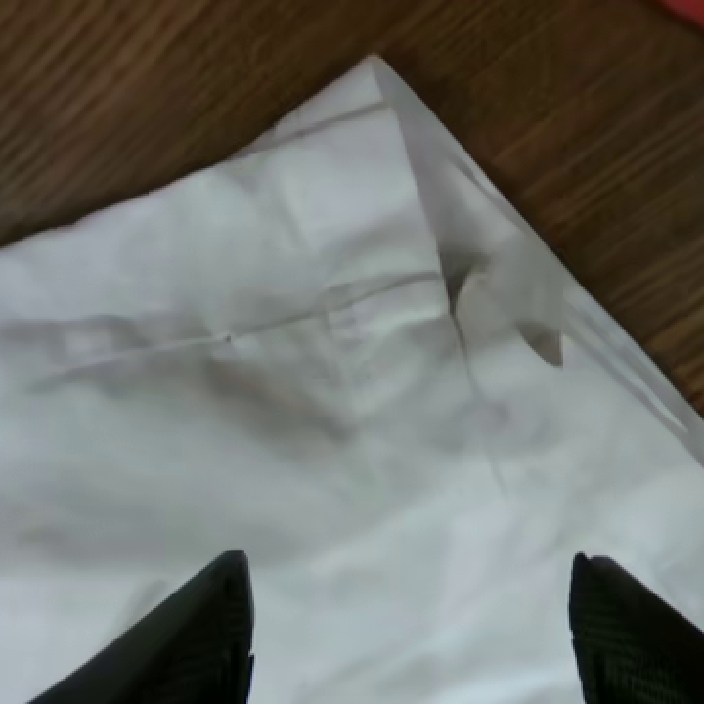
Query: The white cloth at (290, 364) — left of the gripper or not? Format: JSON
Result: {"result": true}
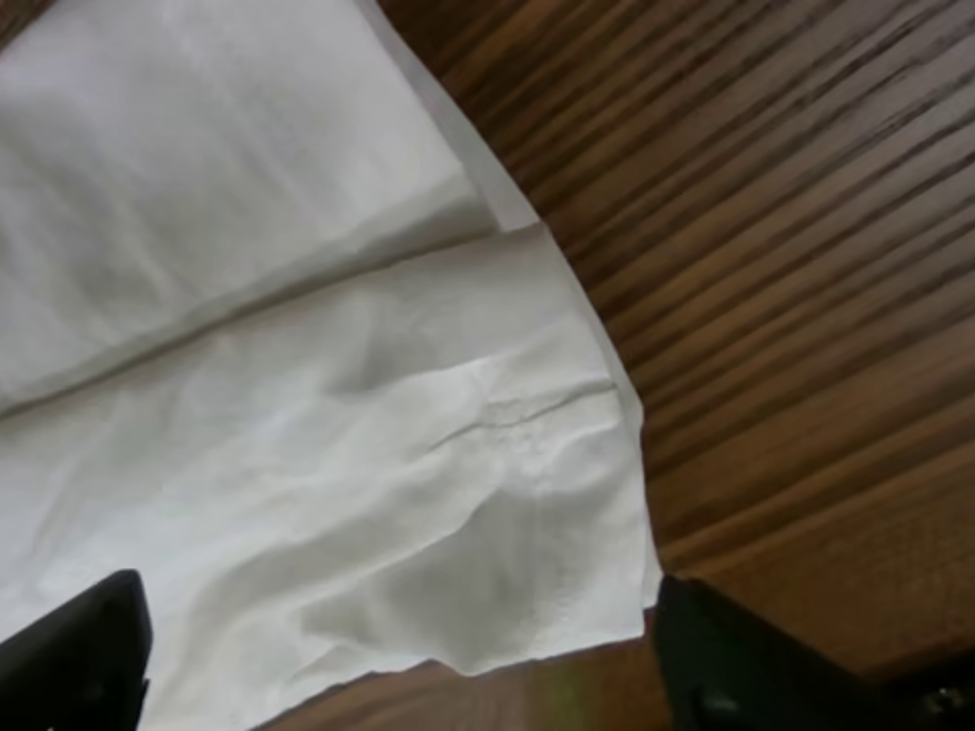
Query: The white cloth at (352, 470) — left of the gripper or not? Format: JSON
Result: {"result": true}
